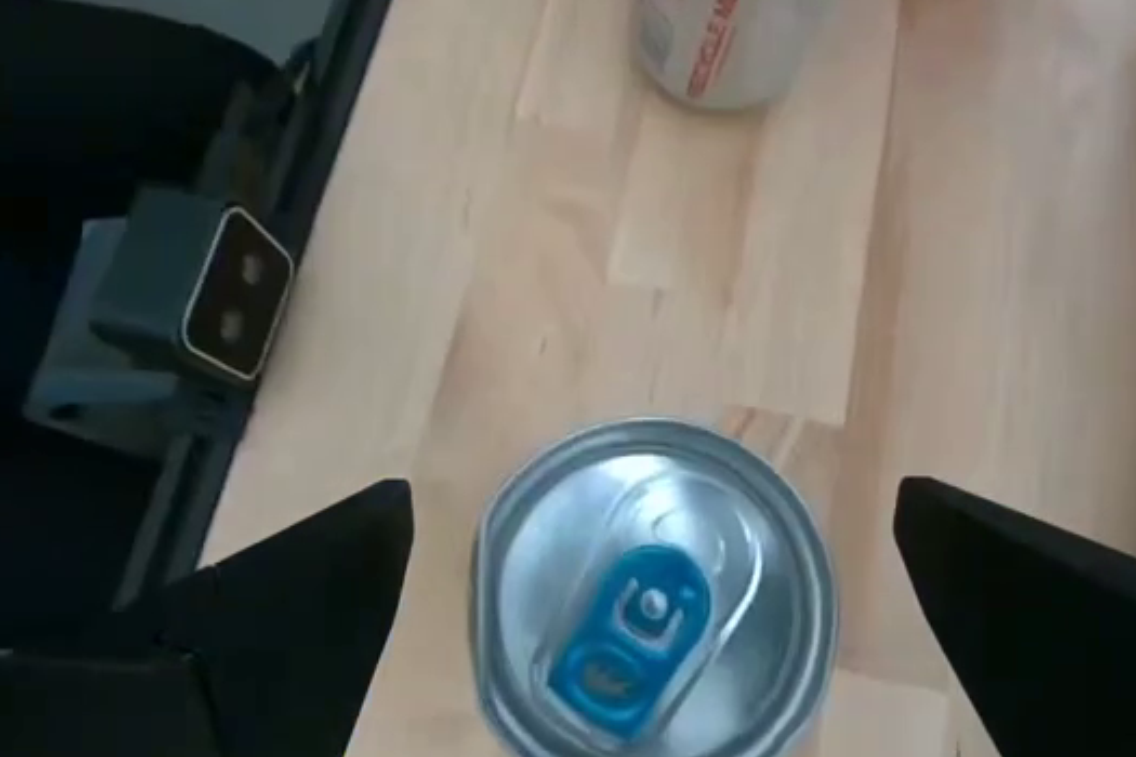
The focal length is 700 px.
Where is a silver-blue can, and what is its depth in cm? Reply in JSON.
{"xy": [656, 585], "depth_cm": 8.9}
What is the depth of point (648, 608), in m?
0.088
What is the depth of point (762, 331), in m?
0.244
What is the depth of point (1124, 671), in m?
0.066
